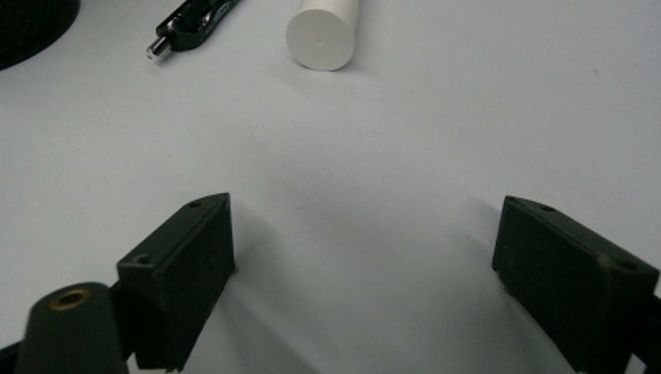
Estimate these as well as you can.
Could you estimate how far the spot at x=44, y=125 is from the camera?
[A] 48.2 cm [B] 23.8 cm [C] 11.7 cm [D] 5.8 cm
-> C
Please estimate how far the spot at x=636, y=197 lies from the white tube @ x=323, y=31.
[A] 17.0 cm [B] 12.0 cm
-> B
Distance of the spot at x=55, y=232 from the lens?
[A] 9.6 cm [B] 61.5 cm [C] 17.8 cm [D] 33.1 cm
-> A
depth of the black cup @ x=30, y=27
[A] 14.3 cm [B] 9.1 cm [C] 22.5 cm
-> A
